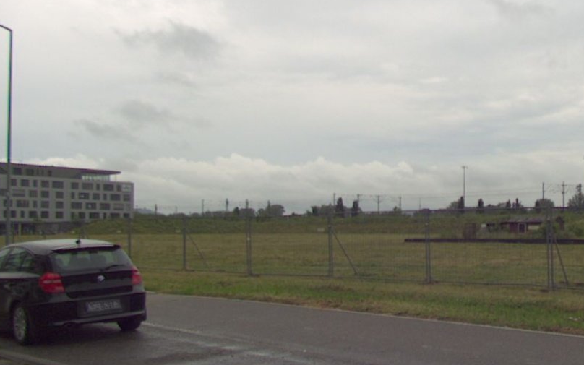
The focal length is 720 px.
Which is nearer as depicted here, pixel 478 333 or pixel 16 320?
pixel 478 333

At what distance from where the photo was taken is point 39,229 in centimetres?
3390

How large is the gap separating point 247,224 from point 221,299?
23.6 feet

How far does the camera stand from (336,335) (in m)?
10.7

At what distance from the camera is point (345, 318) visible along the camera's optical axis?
1226 cm

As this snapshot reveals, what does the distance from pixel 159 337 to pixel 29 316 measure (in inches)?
69.6

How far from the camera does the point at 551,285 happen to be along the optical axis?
56.2ft

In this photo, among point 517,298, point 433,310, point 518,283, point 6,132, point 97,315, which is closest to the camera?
point 97,315

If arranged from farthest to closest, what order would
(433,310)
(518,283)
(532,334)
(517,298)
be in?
(518,283) → (517,298) → (433,310) → (532,334)

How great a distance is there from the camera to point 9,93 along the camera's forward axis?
26.9m

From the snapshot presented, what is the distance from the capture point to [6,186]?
26726 mm

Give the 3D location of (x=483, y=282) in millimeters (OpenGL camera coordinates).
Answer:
(5139, -2608, -18660)

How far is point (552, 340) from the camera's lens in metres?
9.25

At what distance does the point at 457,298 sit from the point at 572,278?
633 centimetres

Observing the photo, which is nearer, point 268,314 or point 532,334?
point 532,334

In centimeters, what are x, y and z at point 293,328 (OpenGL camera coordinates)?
(5, -225, -1145)

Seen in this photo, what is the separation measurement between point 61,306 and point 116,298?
727mm

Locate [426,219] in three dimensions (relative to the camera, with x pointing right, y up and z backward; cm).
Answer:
(349, -93, -1834)

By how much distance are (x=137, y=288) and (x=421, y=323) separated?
14.2 ft

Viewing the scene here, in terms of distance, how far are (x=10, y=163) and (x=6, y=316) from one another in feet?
56.3

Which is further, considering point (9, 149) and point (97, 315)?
point (9, 149)

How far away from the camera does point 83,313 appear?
1035 cm

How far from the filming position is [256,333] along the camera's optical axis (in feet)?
36.3
